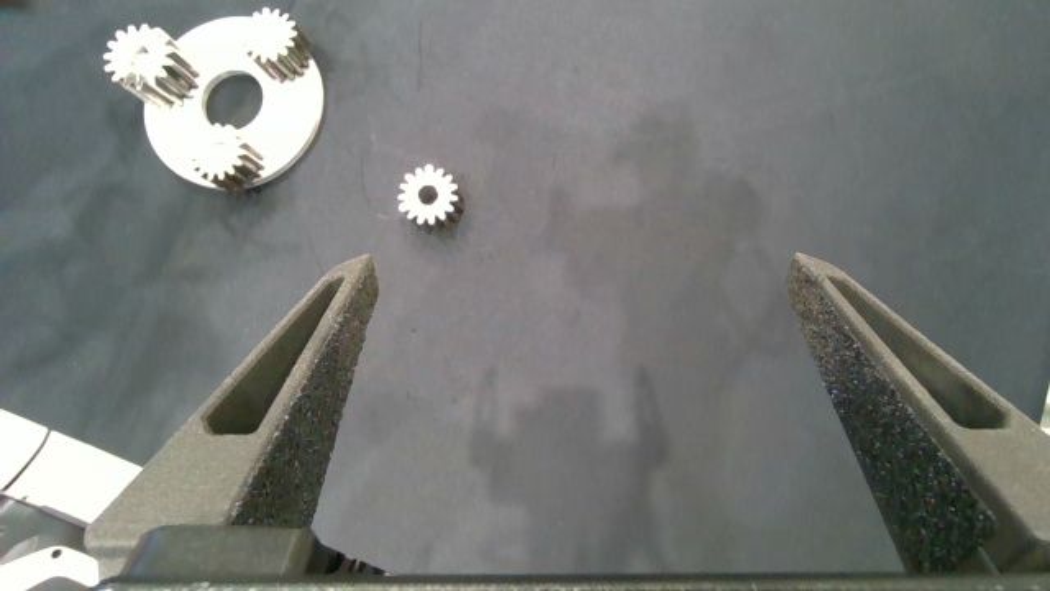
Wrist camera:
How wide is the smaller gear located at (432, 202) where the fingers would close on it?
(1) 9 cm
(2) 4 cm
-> (2)
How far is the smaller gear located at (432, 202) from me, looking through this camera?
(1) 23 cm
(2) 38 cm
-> (2)
